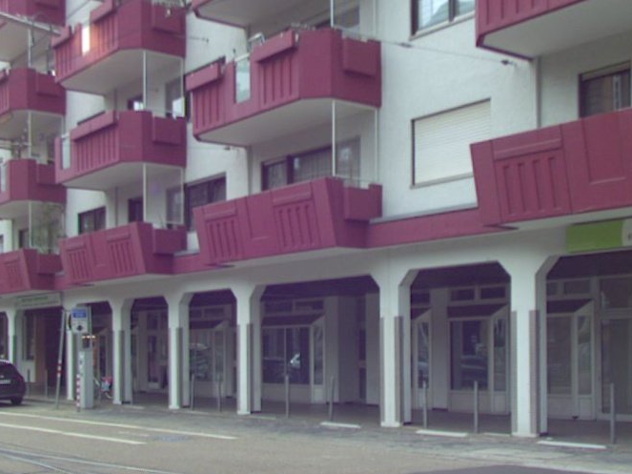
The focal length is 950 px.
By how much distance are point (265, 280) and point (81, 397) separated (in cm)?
767

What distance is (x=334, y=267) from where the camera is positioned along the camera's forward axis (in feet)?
65.5

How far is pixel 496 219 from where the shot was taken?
1508 centimetres

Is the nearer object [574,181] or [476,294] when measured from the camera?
[574,181]

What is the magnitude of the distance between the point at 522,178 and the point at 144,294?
1415 centimetres

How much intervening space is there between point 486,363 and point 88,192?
12971mm

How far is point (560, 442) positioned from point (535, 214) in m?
3.59

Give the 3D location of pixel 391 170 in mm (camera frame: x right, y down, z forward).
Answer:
(1452, -1233, 18780)

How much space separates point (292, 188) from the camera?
2146 centimetres

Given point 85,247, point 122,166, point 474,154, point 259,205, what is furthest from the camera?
point 85,247

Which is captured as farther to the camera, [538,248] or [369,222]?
[369,222]

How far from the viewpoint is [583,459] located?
13458mm

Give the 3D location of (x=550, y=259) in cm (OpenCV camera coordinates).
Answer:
(385, 39, 1592)

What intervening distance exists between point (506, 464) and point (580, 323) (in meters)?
7.02

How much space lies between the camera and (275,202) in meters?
19.2

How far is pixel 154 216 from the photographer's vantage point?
25893 millimetres

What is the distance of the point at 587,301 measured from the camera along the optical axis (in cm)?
1979

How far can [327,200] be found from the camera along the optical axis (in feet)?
59.2

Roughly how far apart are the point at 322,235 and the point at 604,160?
624 cm

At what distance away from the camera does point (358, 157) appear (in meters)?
19.2

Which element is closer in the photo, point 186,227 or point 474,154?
point 474,154

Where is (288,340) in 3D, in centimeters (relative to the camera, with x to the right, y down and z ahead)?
(-81, 288, 2702)

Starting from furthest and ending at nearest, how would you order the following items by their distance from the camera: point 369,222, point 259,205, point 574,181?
1. point 259,205
2. point 369,222
3. point 574,181
